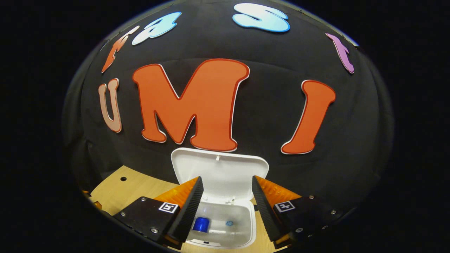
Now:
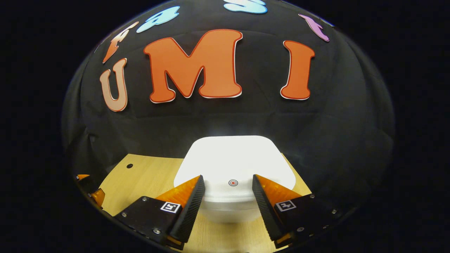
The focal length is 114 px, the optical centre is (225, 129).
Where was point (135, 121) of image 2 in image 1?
[130, 146]
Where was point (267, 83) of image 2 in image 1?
[268, 138]
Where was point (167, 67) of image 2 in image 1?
[156, 106]
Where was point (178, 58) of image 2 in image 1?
[167, 98]
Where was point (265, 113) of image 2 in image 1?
hidden
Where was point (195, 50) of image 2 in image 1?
[187, 91]
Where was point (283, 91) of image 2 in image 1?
[284, 148]
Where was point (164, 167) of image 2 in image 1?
[157, 187]
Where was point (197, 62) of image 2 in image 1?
[188, 107]
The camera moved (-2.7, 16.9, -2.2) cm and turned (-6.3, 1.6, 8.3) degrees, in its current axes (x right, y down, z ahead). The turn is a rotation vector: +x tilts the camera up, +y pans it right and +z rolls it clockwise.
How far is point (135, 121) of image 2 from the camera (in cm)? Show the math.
Same point in image 1: (130, 146)
Lens distortion: too large to triangulate
Depth ≈ 45.1 cm
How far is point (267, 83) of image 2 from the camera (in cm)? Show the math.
Same point in image 1: (268, 138)
Lens distortion: too large to triangulate
Depth ≈ 36.7 cm
